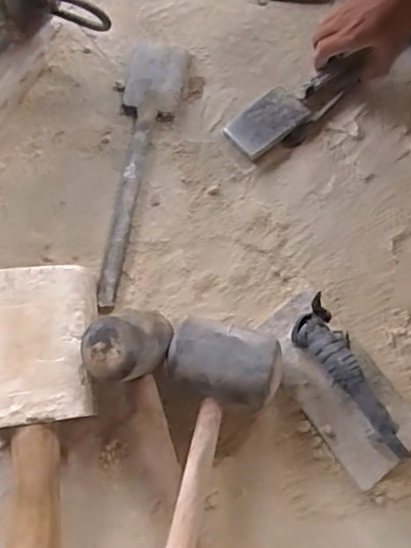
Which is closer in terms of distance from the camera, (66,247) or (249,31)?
(66,247)

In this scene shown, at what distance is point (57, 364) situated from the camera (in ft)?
1.71

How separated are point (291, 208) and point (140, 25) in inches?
12.06

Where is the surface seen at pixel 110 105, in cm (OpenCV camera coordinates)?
(-11.2, -19.9, 64.1)

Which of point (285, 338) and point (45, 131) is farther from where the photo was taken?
point (45, 131)

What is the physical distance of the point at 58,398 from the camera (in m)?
0.51

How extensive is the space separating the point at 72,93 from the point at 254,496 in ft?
1.57

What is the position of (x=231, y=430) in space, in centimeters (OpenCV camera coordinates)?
(2.6, 14.9, 55.9)

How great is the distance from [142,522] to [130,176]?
342 mm

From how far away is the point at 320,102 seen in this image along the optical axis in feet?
2.11

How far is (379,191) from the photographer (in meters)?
0.62

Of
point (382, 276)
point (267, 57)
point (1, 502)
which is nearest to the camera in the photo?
point (1, 502)

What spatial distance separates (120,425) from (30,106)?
0.37m

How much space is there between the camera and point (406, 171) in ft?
2.06

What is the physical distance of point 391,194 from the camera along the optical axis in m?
0.62

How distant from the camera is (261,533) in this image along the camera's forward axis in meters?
0.54

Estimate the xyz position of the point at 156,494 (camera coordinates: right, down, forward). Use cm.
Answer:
(-4.3, 19.8, 53.9)

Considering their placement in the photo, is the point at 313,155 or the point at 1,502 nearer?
the point at 1,502

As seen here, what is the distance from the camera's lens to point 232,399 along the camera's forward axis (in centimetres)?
51.5

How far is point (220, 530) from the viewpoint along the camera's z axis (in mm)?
536

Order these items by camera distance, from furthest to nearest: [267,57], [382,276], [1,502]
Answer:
[267,57] → [382,276] → [1,502]

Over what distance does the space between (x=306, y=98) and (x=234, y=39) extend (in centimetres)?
12.5

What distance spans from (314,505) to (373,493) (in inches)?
2.18
